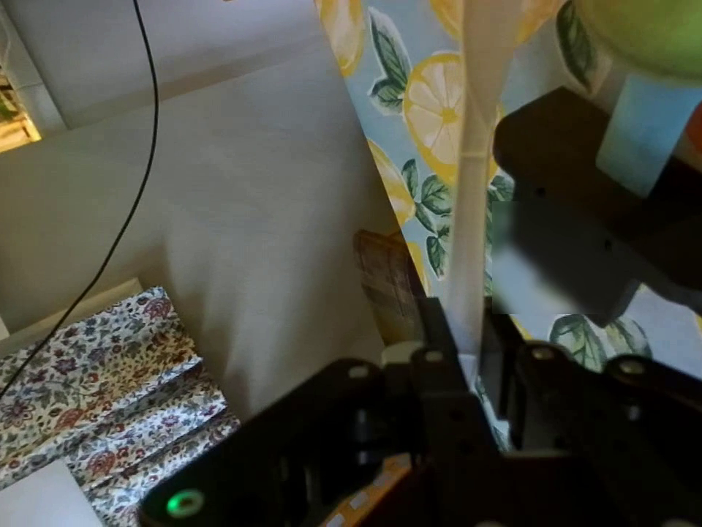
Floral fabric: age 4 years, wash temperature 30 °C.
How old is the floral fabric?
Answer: The floral fabric is 4 years old.
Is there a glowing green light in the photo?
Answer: Yes, at the lower left.
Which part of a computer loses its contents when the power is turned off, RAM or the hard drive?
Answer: RAM.
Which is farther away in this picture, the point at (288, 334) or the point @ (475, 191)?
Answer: The point at (288, 334)
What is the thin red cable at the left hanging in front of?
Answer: The cable is black, not red, and it hangs in front of a plain pale wall.
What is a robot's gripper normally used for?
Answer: Grasping and holding objects.
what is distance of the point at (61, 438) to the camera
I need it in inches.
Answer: 44.5 inches
